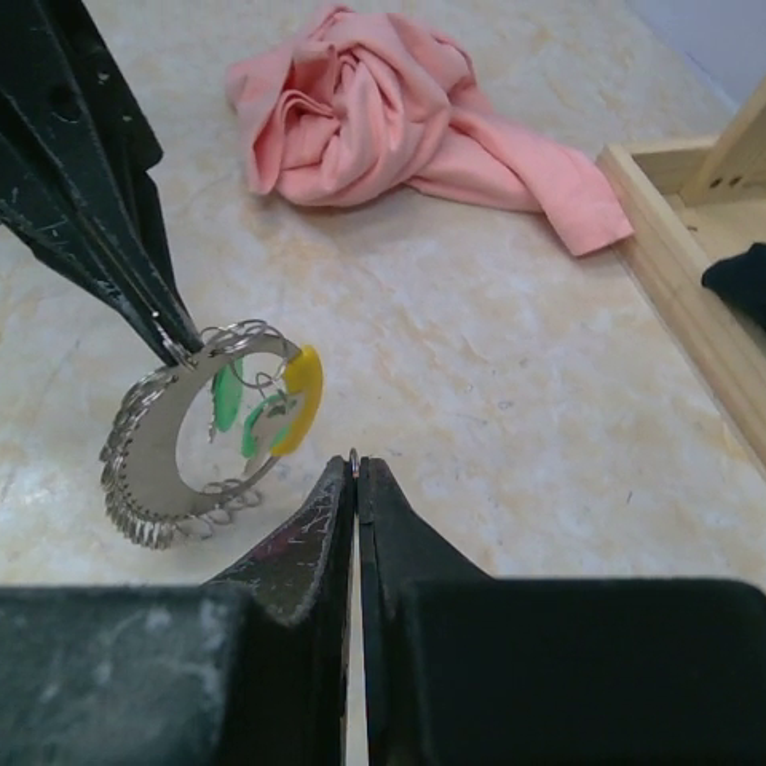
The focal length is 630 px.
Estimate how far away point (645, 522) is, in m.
0.364
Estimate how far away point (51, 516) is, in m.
0.308
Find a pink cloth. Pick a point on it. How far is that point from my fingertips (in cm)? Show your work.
Where the fingertips would meet: pixel (362, 473), depth ≈ 14.9 cm
Pink cloth: pixel (366, 104), depth ≈ 40.8 cm
Forward = object depth - fingertip depth = 40.8 - 14.9 = 25.9 cm
Right of the fingertips ≈ -0.4 cm
Down from the fingertips ≈ -20.6 cm
Total distance = sqrt(forward^2 + right^2 + down^2) = sqrt(25.9^2 + (-0.4)^2 + (-20.6)^2) = 33.1 cm
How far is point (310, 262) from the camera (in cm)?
42.6
